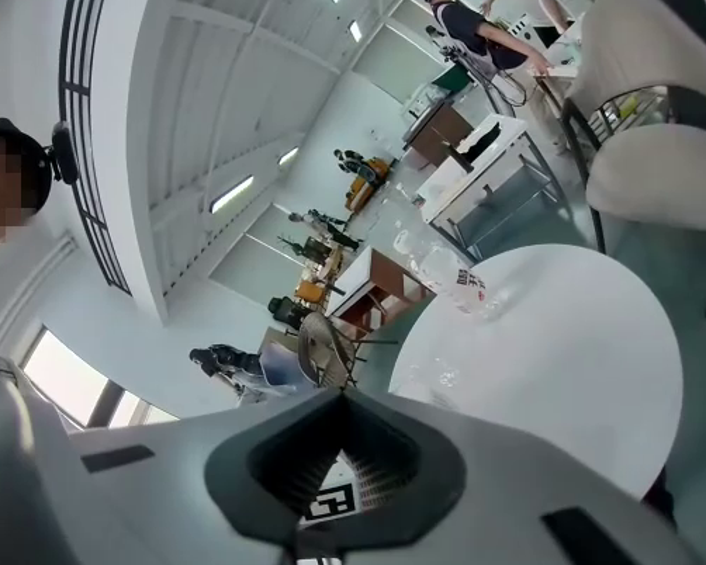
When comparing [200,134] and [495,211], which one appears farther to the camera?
[200,134]

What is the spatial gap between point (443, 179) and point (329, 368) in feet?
4.817

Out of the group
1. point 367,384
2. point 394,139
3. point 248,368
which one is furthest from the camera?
point 394,139

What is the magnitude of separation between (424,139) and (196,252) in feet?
14.364

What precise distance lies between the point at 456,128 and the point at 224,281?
4764mm

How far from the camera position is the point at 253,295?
410.5cm

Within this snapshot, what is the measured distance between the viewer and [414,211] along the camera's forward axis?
3147 millimetres

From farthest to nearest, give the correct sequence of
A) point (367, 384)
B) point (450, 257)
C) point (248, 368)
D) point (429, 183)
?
point (248, 368)
point (367, 384)
point (429, 183)
point (450, 257)

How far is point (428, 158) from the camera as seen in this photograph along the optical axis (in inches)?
107.74

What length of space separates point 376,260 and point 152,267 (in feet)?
8.329

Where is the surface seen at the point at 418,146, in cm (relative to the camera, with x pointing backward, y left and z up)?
(-264.9, -93.2, 191.4)

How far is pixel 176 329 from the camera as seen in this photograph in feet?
9.628

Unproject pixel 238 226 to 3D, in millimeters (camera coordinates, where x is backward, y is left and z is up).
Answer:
(-4512, 2671, 1306)

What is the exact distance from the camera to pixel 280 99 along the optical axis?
2.939 metres

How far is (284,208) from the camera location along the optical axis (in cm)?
538.6

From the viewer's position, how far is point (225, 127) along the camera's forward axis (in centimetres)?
221.2

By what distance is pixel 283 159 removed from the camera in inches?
177.20

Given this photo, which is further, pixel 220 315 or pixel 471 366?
pixel 220 315

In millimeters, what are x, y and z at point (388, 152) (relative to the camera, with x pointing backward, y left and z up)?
(-5233, -991, 3537)

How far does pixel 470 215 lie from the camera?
132.8 centimetres

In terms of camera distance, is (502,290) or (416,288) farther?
(416,288)

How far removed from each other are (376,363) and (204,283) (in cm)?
366.5

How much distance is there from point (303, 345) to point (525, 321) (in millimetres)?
1539
